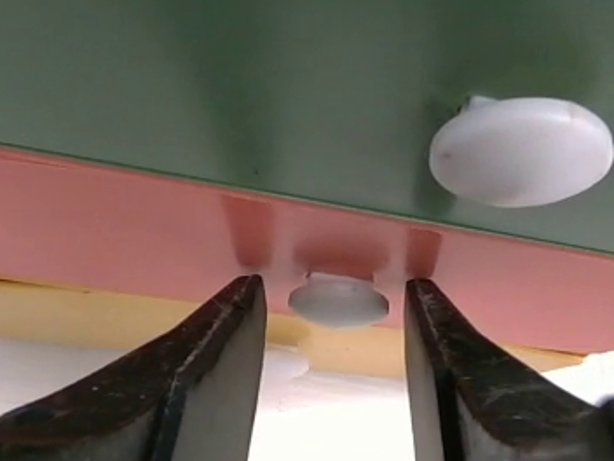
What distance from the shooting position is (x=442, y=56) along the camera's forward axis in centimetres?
7.1

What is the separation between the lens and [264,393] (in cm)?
25.0

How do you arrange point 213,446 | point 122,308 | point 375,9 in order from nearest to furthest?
point 375,9 → point 213,446 → point 122,308

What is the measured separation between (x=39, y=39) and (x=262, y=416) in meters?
0.191

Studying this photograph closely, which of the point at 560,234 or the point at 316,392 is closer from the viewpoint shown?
the point at 560,234

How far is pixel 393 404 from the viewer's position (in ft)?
0.851

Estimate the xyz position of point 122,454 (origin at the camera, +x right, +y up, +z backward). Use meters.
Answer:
(-0.017, -0.021, -0.065)

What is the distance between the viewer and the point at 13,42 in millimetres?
79

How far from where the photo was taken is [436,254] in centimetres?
12.8

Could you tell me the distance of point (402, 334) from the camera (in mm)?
196

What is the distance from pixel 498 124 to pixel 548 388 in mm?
35

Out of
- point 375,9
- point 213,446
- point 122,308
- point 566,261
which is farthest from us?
point 122,308

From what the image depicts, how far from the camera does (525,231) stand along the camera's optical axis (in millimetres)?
114

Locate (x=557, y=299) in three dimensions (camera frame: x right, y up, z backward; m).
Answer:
(0.055, -0.015, -0.147)

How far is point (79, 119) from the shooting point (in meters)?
0.094

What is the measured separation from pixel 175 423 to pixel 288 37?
0.150 feet

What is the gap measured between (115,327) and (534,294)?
0.122 metres

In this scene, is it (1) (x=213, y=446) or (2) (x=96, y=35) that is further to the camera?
(1) (x=213, y=446)

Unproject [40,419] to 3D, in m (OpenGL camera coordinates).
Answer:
(-0.028, -0.020, -0.074)

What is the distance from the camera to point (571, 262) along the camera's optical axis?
12.6cm

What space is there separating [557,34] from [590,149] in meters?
0.015

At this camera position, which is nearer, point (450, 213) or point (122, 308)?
point (450, 213)
